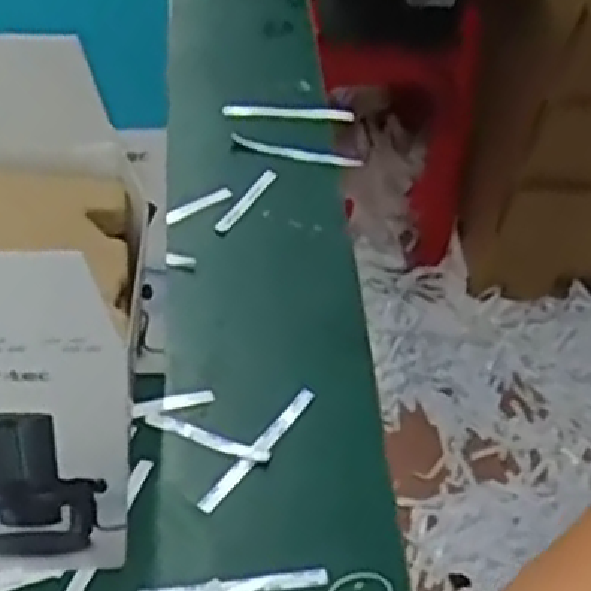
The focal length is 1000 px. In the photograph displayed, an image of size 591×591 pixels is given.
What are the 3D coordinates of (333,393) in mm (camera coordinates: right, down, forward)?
(27, 71, 723)

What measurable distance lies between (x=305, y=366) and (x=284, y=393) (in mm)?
29

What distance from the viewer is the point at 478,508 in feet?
4.869

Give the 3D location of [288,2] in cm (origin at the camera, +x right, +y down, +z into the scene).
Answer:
(-0.7, -30.1, 102.8)

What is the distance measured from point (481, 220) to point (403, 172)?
0.189 m

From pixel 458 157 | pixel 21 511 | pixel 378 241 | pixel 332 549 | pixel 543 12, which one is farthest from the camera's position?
pixel 378 241

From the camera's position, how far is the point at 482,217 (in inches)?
65.13

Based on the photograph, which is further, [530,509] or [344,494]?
[530,509]

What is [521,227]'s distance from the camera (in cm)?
164.5

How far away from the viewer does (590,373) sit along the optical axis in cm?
164.5

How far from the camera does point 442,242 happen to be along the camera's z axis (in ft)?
5.651

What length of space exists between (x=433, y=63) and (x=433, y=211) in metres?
0.263

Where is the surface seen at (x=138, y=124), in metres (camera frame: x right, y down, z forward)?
(-0.086, -0.094, 0.543)

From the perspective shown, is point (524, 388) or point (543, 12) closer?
point (543, 12)

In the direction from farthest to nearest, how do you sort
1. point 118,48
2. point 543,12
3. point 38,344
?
point 543,12, point 118,48, point 38,344

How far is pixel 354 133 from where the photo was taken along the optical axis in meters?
1.806

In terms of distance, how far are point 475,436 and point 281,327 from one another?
850 mm

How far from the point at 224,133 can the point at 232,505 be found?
14.62 inches

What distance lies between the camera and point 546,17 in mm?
1395

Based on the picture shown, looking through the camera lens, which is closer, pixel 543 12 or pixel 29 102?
pixel 29 102

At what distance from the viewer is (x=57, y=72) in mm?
504

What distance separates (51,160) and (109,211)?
0.043 meters

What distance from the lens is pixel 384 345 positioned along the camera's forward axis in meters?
1.647
